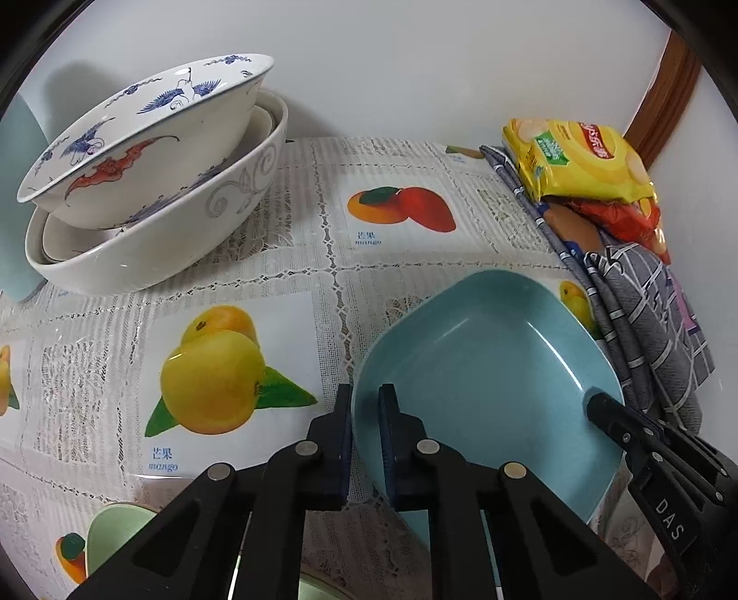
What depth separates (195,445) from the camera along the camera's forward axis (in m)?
0.10

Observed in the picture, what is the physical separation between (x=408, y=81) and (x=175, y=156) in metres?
0.25

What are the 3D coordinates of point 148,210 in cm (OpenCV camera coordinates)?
(-10.1, -5.2, 9.6)

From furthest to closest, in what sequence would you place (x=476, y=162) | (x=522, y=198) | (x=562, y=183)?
(x=476, y=162), (x=522, y=198), (x=562, y=183)

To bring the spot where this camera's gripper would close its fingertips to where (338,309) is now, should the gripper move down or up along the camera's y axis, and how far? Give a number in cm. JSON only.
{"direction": "up", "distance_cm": 4.1}

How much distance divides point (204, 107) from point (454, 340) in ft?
0.53

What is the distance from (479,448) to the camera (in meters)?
0.12

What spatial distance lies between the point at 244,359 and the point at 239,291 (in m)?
0.04

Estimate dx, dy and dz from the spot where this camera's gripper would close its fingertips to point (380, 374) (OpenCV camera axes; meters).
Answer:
(0.007, -0.012, -0.008)

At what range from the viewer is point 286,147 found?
0.733 ft

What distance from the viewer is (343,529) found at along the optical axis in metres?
0.10

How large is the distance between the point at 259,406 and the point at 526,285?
0.505 ft

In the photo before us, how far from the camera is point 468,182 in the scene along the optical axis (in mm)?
236

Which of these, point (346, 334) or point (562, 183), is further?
point (562, 183)

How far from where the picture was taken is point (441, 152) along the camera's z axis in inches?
10.21

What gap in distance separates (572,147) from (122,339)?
1.312ft

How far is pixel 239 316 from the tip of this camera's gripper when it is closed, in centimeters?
7.3

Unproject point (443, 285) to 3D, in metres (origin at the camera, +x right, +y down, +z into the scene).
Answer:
(0.049, -0.022, 0.169)

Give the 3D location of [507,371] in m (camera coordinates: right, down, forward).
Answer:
(0.079, 0.028, 0.141)

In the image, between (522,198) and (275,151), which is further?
(522,198)

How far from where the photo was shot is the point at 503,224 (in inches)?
8.48

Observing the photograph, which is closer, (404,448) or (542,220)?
(404,448)

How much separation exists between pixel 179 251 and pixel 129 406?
0.280ft

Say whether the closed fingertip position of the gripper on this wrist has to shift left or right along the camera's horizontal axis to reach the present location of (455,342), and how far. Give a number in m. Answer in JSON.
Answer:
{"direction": "right", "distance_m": 0.048}

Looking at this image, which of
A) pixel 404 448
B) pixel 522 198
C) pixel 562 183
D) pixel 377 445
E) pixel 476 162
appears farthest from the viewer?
pixel 476 162

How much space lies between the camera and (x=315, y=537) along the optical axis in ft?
0.32

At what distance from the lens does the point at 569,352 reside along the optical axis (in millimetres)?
139
